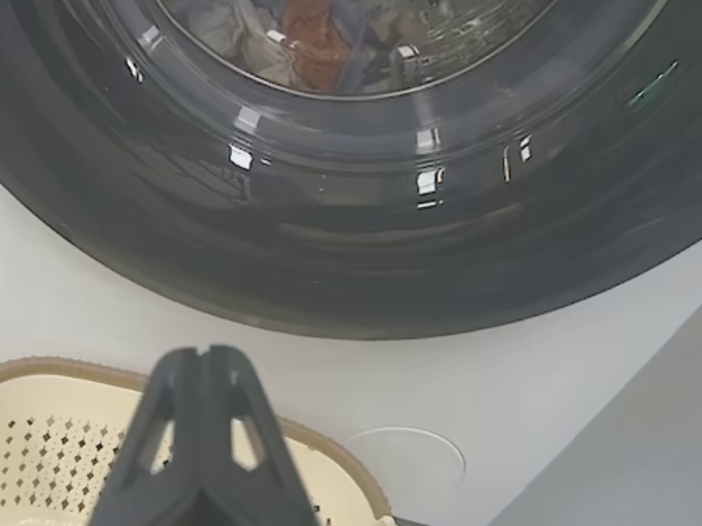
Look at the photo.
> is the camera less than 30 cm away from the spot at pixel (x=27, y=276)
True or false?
False.
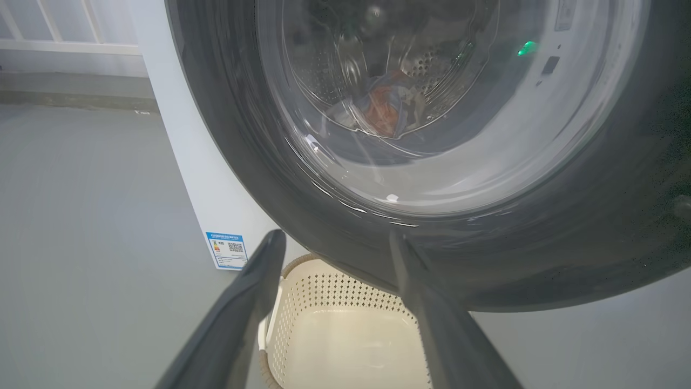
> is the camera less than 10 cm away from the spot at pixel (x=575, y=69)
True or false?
False.
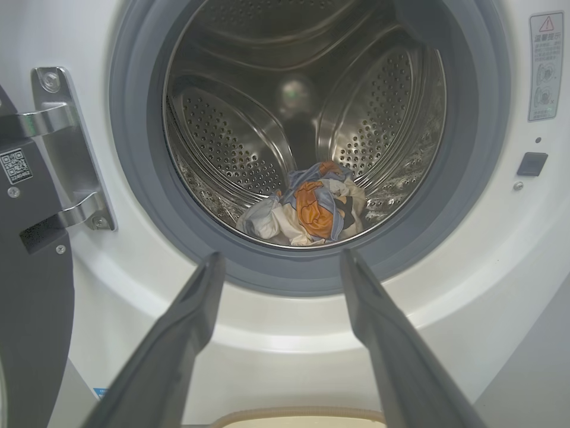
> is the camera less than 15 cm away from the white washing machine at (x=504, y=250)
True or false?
False.
